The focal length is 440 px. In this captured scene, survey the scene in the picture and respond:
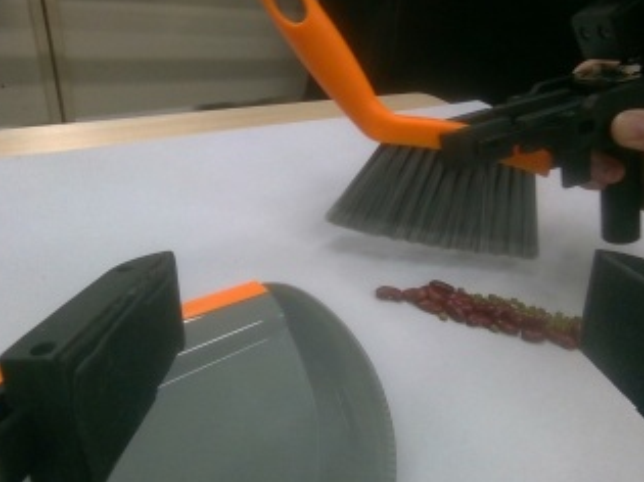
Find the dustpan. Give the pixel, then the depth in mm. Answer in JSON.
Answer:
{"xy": [293, 403], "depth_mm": 189}

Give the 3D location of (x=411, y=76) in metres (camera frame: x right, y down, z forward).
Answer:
(0.289, -0.529, 1.409)

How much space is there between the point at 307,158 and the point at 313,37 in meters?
0.170

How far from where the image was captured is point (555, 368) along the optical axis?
233 mm

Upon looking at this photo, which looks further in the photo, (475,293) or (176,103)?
(176,103)

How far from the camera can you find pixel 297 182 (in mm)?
357

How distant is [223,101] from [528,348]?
62.46 inches

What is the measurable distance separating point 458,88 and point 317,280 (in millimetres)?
1112

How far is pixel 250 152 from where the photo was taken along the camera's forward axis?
38.9 centimetres

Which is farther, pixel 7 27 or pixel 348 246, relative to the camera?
pixel 7 27

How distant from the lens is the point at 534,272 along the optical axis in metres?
0.307

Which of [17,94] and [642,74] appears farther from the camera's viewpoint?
[17,94]

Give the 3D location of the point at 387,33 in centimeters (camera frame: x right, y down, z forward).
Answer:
(21.6, -68.5, 144.6)

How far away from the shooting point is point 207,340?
0.207 metres

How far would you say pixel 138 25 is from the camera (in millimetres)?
1336

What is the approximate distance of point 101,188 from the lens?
0.998 feet

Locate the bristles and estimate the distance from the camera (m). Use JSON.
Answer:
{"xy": [446, 205], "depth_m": 0.276}

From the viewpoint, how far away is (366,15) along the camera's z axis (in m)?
1.441

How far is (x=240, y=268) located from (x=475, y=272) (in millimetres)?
155
